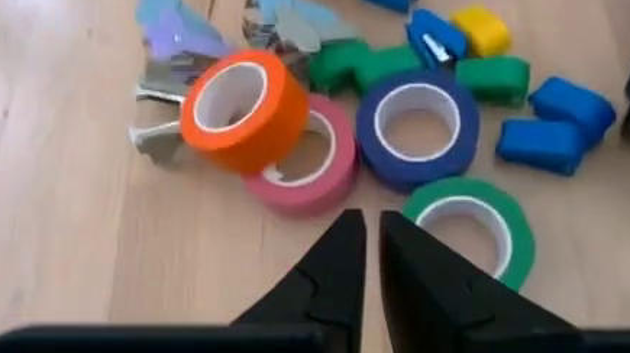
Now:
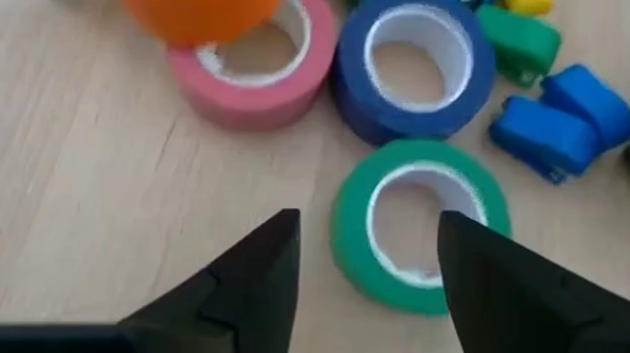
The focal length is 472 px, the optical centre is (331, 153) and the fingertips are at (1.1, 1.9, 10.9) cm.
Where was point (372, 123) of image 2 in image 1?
[397, 181]
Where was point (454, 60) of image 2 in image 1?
[448, 112]
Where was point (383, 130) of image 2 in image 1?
[406, 184]
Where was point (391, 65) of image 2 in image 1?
[405, 130]
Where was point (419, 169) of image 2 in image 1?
[441, 204]
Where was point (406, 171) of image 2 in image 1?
[431, 208]
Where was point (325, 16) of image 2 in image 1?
[341, 116]
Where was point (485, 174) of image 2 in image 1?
[497, 191]
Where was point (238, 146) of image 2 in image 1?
[311, 226]
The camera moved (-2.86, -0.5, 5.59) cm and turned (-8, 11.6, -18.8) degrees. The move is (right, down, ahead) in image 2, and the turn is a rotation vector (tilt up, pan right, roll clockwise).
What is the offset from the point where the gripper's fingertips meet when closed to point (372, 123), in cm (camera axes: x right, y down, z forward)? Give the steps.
Match in image 1: (397, 181)
Lens distortion: small
Without the rotation = (397, 181) rotated by (8, -11.6, 18.8) degrees = (301, 120)
Disparity in x = 301 - 372 = -71 px
Pixels from centre = 301 - 331 = -30 px
Depth = (focal length * move right - pixels from centre * move ahead) / disparity = (472 * (-2.86) - (-30) * 5.59) / (-71) = (-1349.92 - (-167.7)) / (-71) = -1182.22 / (-71) = 16.7 cm
Right of the camera = (x - centre x) * depth / focal length = (372 - 331) * 16.7 / 472 = 1.5 cm
Down from the camera = (y - centre y) * depth / focal length = (123 - 153) * 16.7 / 472 = -1.1 cm
Offset = (right, down, depth) - fingertips = (1.5, -1.1, 16.7) - (1.1, 1.9, 10.9) = (0.4, -3.0, 5.8) cm
Between the fingers? no
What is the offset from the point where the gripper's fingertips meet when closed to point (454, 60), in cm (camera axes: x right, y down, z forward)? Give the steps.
Match in image 1: (448, 112)
Lens distortion: small
Without the rotation = (448, 112) rotated by (8, -11.6, 18.8) degrees = (370, 72)
Disparity in x = 370 - 454 = -84 px
Pixels from centre = 370 - 331 = 39 px
Depth = (focal length * move right - pixels from centre * move ahead) / disparity = (472 * (-2.86) - 39 * 5.59) / (-84) = (-1349.92 - 218.01) / (-84) = -1567.93 / (-84) = 18.7 cm
Right of the camera = (x - centre x) * depth / focal length = (454 - 331) * 18.7 / 472 = 4.9 cm
Down from the camera = (y - centre y) * depth / focal length = (60 - 153) * 18.7 / 472 = -3.7 cm
Offset = (right, down, depth) - fingertips = (4.9, -3.7, 18.7) - (1.1, 1.9, 10.9) = (3.8, -5.6, 7.8) cm
Between the fingers? no
